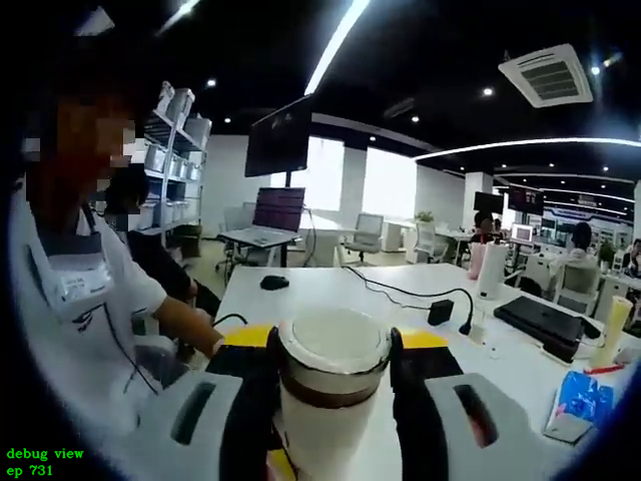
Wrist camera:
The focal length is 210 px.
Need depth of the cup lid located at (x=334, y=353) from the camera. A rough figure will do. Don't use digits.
Eight centimetres

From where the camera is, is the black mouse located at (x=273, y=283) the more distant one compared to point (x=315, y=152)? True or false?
False

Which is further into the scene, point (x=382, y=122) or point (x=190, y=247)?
Point (x=382, y=122)

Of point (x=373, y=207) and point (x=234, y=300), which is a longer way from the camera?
Point (x=373, y=207)

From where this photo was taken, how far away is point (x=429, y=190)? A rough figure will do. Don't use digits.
Five hundred forty-seven centimetres

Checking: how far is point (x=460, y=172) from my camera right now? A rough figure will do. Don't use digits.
Five hundred fifty-eight centimetres

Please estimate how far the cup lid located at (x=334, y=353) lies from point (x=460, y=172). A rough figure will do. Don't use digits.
Seven hundred eleven centimetres

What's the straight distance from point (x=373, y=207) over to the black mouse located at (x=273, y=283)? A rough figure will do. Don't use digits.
Four hundred seventy-seven centimetres

